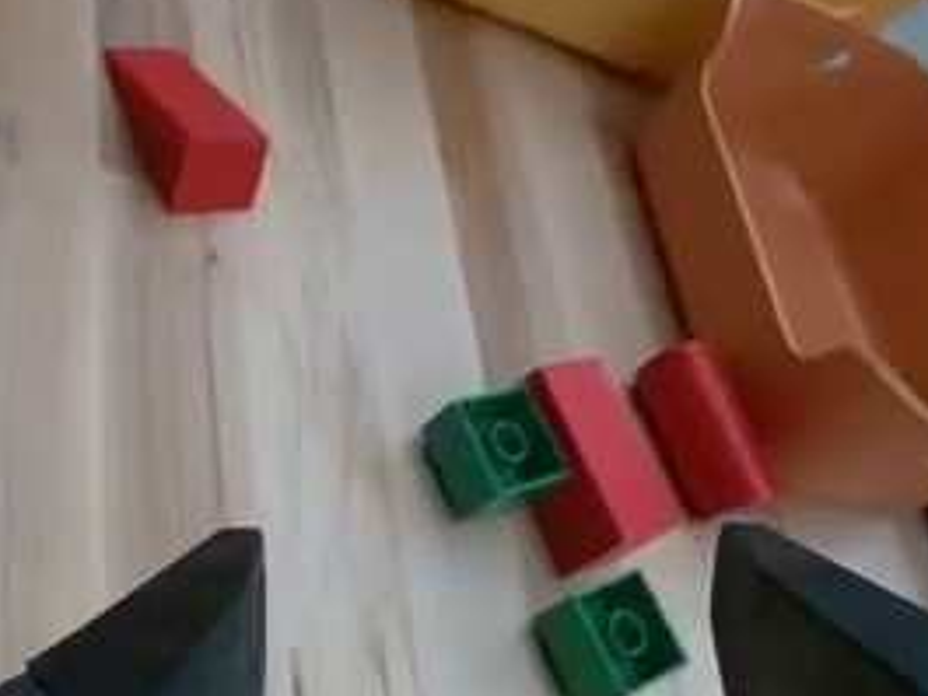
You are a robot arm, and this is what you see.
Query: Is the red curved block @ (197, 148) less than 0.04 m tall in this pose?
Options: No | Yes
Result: Yes
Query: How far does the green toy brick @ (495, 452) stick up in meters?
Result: 0.023 m.
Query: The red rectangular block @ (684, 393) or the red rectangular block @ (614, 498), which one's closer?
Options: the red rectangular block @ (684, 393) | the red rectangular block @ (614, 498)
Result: the red rectangular block @ (614, 498)
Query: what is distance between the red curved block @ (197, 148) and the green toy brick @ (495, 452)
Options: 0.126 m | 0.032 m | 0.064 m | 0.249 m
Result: 0.126 m
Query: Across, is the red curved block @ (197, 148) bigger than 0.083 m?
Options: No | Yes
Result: No
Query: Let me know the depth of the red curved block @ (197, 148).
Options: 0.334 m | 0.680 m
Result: 0.334 m
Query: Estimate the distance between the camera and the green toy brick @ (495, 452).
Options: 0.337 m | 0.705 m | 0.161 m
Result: 0.337 m
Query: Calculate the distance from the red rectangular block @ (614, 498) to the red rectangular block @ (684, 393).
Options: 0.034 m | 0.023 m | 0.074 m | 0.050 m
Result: 0.074 m
